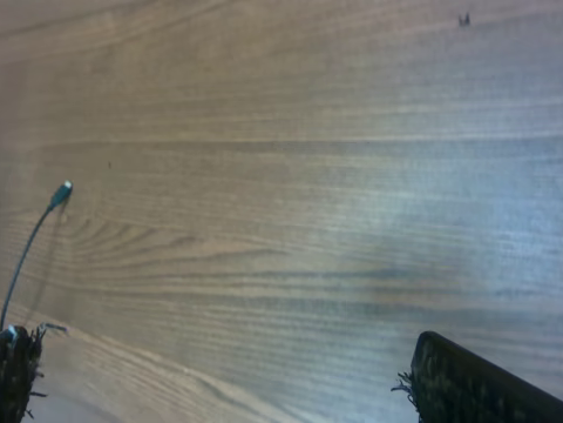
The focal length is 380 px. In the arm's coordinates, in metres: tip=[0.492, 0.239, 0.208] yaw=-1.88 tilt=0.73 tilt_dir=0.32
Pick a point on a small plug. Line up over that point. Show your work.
Small plug: pixel (62, 193)
Going straight down, the gripper lands at: (365, 293)
Gap right in the image ≈ -0.342 m
Gap up in the image ≈ 0.103 m
Image right, in the arm's axes = (cos(yaw), sin(yaw)) = (cos(-1.88), sin(-1.88)) = (-0.304, -0.953)
Image up, in the arm's axes = (-sin(yaw), cos(yaw)) = (0.953, -0.304)
Move = gap right × image right + gap up × image up = -0.342 × (-0.304, -0.953) + 0.103 × (0.953, -0.304) = (0.202, 0.295) m
New position = tip + move = (0.492, 0.239) + (0.202, 0.295) = (0.694, 0.534) m
Length of the move = √(0.202² + 0.295²) = 0.358 m
Lined up before moving (within 0.02 m)? 0.358 ≥ 0.02, so no
